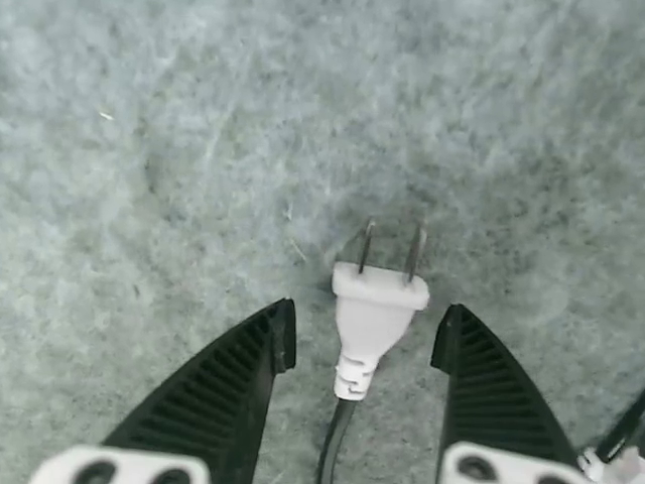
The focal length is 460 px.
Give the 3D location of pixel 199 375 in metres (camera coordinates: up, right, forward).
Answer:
(-0.029, -0.025, 0.096)

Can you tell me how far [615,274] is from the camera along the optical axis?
0.14 m

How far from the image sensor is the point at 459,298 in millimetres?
138

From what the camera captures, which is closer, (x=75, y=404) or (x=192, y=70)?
(x=192, y=70)

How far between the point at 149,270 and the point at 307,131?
0.06 metres

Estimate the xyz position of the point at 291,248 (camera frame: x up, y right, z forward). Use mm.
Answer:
(-3, -7, 128)

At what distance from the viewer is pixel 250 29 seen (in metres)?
0.10

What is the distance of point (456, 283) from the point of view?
0.445 feet

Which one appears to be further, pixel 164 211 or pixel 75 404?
pixel 75 404

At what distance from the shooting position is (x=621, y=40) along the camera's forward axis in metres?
0.11

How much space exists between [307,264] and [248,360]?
0.04 metres

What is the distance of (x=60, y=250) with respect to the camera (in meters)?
0.13

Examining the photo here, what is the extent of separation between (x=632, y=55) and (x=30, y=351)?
7.17 inches

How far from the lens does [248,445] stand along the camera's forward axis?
0.09 m

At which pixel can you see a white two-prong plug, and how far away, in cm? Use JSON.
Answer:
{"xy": [373, 306], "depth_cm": 12.6}

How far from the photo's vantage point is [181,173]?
0.12 meters

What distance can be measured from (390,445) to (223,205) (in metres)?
0.11
